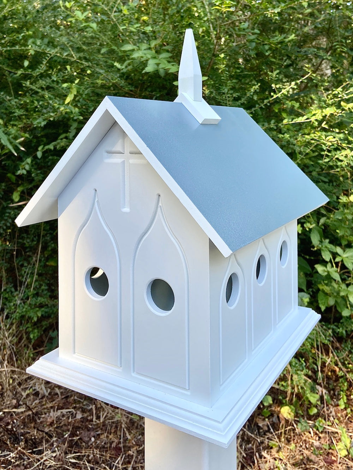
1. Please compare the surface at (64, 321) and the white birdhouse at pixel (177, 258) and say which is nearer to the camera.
The white birdhouse at pixel (177, 258)
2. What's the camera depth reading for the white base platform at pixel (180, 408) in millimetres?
About 714 mm
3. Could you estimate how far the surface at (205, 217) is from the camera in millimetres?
About 662 mm
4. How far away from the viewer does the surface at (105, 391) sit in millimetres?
About 754 mm
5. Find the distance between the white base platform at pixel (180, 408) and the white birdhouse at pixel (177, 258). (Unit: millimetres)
About 166 mm
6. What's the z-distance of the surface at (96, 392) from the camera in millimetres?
About 755 mm
